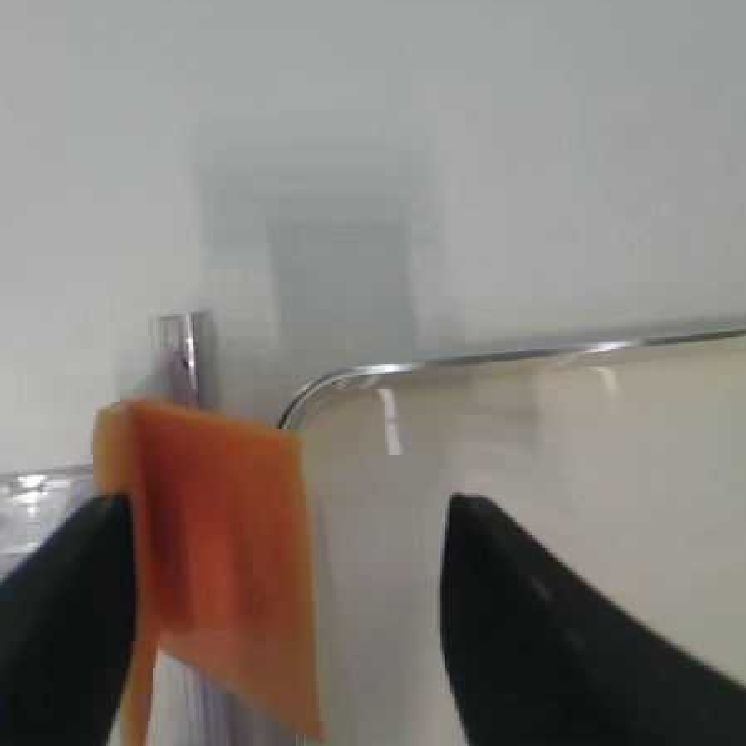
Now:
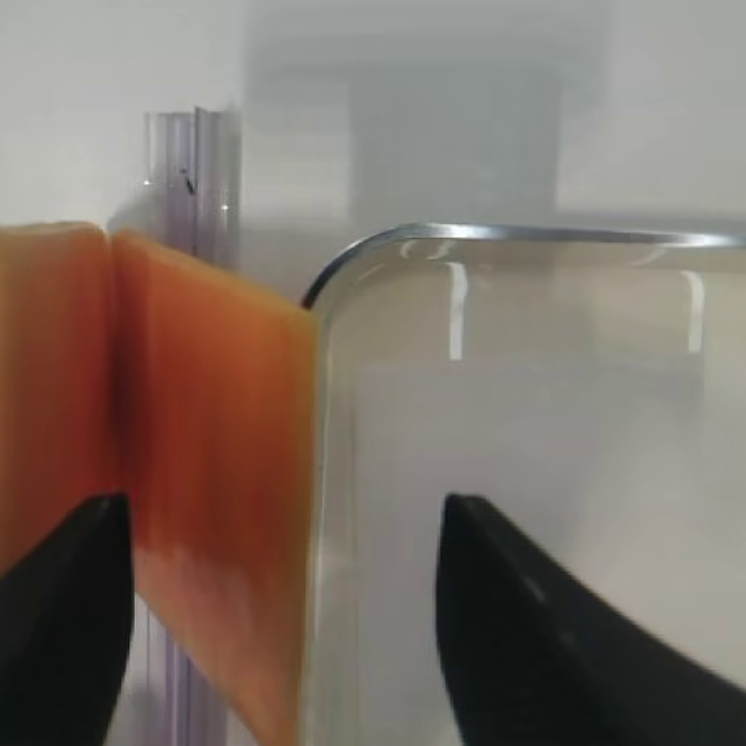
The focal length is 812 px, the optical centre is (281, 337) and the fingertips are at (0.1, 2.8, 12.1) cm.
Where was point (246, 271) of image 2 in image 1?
[232, 416]
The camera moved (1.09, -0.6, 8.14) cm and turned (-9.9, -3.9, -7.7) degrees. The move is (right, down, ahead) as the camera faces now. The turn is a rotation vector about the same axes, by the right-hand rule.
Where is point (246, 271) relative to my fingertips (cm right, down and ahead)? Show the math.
Same point in image 1: (232, 416)
Lens distortion: small
Without the rotation = (232, 416) rotated by (9.9, 3.9, 7.7) degrees = (287, 272)
Parallax in x = 287 - 246 = 41 px
Pixels from centre = 287 - 281 = 6 px
Depth = (focal length · move right - pixels from centre · move ahead) / parallax = (812 · 1.09 - 6 · 8.14) / 41 = (885.08 - 48.84) / 41 = 836.24 / 41 = 20.4 cm
Right of the camera = (x - centre x) · depth / focal length = (246 - 281) · 20.4 / 812 = -0.9 cm
Down from the camera = (y - centre y) · depth / focal length = (271 - 337) · 20.4 / 812 = -1.7 cm
Offset = (right, down, depth) - fingertips = (-0.9, -1.7, 20.4) - (0.1, 2.8, 12.1) = (-1.0, -4.5, 8.3) cm
Between the fingers? no
